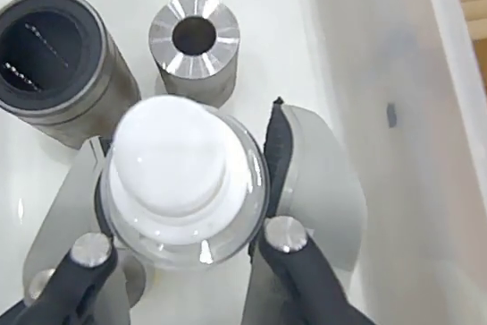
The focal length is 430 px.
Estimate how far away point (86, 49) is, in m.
0.160
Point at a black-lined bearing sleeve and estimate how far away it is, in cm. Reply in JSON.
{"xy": [53, 69], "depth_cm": 20.2}
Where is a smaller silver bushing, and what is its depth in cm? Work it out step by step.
Position in the image: (194, 45)
Edge pixels: (149, 43), (236, 54)
Apparent size = √((236 - 149)² + (54 - 43)²) = 88 px
Actual size ≈ 3.7 cm
Distance = focal length · actual size / apparent size = 430 · 3.7 / 88 = 18.1 cm
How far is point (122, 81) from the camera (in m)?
0.185
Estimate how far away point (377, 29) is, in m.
0.168
